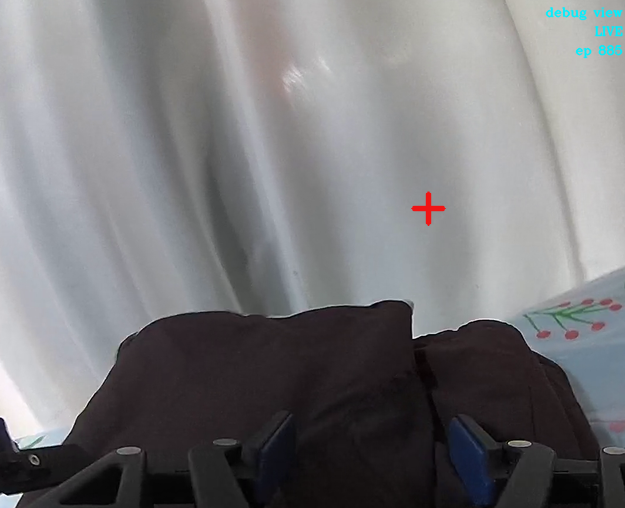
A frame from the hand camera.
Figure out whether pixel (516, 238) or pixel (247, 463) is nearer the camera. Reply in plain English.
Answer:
Comparing how far pixel (247, 463) and pixel (516, 238) are from the camera, the nearer is pixel (247, 463).
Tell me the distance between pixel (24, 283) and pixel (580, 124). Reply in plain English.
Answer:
The straight-line distance between pixel (24, 283) and pixel (580, 124) is 753 mm.
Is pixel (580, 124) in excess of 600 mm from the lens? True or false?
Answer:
False
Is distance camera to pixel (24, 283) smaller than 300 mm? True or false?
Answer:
False
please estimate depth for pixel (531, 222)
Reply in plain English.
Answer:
Along the camera's viewing axis, pixel (531, 222) is 473 mm out.
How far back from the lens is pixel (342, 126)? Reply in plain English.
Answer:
Pixel (342, 126) is at a depth of 464 mm.
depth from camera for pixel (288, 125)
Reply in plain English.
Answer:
In this image, the depth of pixel (288, 125) is roughly 468 mm.
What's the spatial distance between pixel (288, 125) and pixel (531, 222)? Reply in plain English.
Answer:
From pixel (288, 125) to pixel (531, 222) it is 298 mm.
